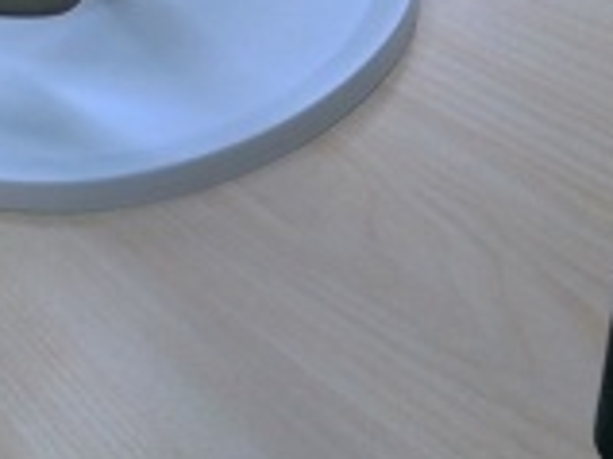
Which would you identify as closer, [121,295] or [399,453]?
[399,453]

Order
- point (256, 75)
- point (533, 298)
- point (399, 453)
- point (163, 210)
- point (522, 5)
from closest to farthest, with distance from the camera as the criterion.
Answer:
point (399, 453), point (533, 298), point (163, 210), point (256, 75), point (522, 5)

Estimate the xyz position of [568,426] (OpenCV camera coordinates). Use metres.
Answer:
(0.055, 0.042, 0.187)

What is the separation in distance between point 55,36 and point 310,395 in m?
0.162

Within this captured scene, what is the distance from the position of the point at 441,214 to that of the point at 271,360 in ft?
0.206

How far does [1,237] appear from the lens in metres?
0.235

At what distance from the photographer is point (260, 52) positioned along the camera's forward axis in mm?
267

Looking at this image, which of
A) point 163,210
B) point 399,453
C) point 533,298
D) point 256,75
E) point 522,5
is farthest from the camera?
point 522,5

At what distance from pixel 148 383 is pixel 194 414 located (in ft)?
0.048

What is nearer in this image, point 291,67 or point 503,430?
point 503,430

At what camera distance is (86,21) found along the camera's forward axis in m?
0.288

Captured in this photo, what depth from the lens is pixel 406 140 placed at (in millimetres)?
250

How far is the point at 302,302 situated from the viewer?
21.3 centimetres

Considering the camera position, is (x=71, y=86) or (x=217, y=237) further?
(x=71, y=86)

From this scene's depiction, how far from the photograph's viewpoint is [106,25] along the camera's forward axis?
284 millimetres

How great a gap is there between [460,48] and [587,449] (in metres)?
0.140

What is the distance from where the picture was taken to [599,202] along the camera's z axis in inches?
9.02

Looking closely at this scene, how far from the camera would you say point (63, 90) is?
0.263 metres

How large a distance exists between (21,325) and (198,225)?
2.19 inches

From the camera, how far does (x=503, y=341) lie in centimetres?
20.2

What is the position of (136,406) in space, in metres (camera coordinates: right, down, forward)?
(-0.041, 0.042, 0.195)

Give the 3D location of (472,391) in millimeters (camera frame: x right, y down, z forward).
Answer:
(36, 37, 194)

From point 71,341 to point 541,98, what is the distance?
0.152 meters
